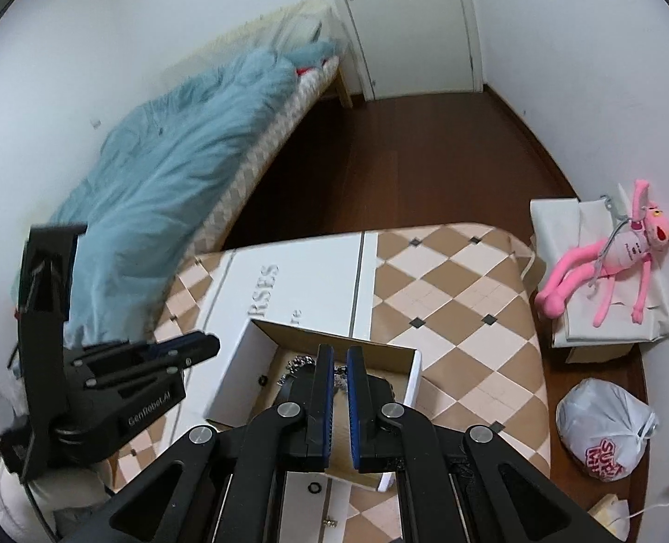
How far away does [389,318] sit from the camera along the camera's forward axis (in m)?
0.32

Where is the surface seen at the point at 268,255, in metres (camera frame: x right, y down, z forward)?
(-0.105, -0.026, 0.446)

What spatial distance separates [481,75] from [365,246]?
2103mm

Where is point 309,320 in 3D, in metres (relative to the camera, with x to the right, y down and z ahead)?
(-0.030, 0.061, 0.350)

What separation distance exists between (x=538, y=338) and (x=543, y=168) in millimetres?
898

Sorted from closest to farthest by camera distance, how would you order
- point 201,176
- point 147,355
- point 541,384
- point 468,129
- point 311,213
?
point 147,355 → point 541,384 → point 201,176 → point 311,213 → point 468,129

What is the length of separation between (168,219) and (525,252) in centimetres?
62.1

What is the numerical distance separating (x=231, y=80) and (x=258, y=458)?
1692 mm

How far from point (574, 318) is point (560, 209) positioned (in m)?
0.33

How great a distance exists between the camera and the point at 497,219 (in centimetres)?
92.5

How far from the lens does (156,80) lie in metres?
1.75

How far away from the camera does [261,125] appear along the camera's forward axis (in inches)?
30.58

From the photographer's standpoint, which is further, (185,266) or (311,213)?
(311,213)

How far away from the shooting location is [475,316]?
11.36 inches

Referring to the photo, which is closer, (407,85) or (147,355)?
(147,355)

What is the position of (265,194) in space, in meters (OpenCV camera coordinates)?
(-0.358, -0.399, 1.420)

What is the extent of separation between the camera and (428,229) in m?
0.38

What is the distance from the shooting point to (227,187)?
651mm

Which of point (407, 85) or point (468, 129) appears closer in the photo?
point (468, 129)

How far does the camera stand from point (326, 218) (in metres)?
1.17

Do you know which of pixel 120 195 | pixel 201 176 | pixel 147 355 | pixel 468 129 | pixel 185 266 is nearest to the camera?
pixel 147 355

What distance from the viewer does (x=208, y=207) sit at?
58.5 centimetres

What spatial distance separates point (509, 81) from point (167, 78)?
101.88 inches
